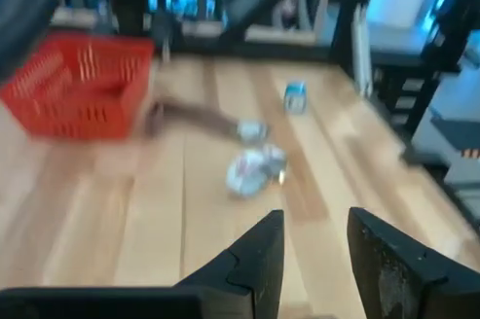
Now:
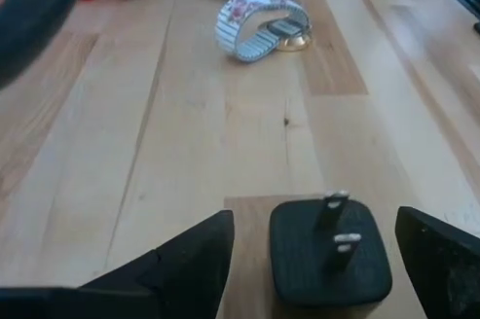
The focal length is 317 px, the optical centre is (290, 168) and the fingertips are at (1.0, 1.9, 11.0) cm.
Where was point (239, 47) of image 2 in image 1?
[242, 188]
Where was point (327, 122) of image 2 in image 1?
[306, 246]
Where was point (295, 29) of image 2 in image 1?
[278, 168]
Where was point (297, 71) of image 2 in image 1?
[282, 204]
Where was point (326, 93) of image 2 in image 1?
[303, 222]
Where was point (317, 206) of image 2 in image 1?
out of view
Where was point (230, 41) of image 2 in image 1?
[236, 186]
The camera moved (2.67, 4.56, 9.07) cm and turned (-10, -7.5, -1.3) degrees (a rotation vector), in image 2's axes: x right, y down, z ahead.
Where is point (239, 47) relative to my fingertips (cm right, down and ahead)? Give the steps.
In image 1: (242, 188)
Lens distortion: small
With the camera's turn undone = (242, 188) rotated by (10, 7.5, 1.3) degrees = (284, 132)
Parallax in y = 132 - 47 = 85 px
Pixels from centre = 132 - 168 = -36 px
Depth = (focal length * move down - pixels from centre * move ahead) / parallax = (317 * 4.56 - (-36) * 9.07) / 85 = (1445.52 - (-326.52)) / 85 = 1772.04 / 85 = 20.8 cm
Right of the camera = (x - centre x) * depth / focal length = (239 - 290) * 20.8 / 317 = -3.3 cm
Down from the camera = (y - centre y) * depth / focal length = (47 - 168) * 20.8 / 317 = -7.9 cm
From the fingertips = (right, down, depth) - fingertips = (-3.3, -7.9, 20.8) - (1.0, 1.9, 11.0) = (-4.3, -9.8, 9.8) cm
Between the fingers? no
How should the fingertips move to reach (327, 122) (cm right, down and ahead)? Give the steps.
In image 1: (306, 246)
Lens distortion: small
With the camera's turn undone = (306, 246) rotated by (10, 7.5, 1.3) degrees = (346, 191)
Parallax in y = 191 - 122 = 69 px
Pixels from centre = 191 - 168 = 23 px
Depth = (focal length * move down - pixels from centre * move ahead) / parallax = (317 * 4.56 - 23 * 9.07) / 69 = (1445.52 - 208.61) / 69 = 1236.91 / 69 = 17.9 cm
Right of the camera = (x - centre x) * depth / focal length = (327 - 290) * 17.9 / 317 = 2.1 cm
Down from the camera = (y - centre y) * depth / focal length = (122 - 168) * 17.9 / 317 = -2.6 cm
From the fingertips = (right, down, depth) - fingertips = (2.1, -2.6, 17.9) - (1.0, 1.9, 11.0) = (1.1, -4.5, 6.9) cm
Between the fingers? no
